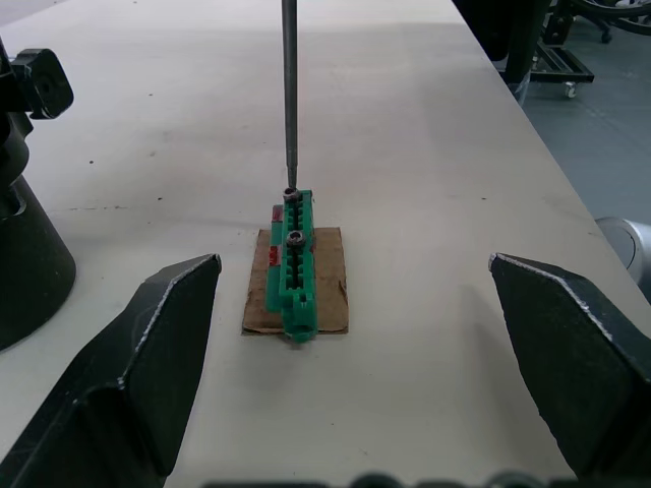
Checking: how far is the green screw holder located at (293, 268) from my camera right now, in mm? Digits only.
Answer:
108
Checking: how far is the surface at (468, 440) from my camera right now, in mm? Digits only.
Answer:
85
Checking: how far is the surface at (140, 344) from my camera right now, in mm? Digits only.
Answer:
62
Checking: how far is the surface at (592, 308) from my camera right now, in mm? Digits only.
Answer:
67
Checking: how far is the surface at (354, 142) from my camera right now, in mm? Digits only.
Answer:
185
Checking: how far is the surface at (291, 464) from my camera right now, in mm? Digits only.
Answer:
83
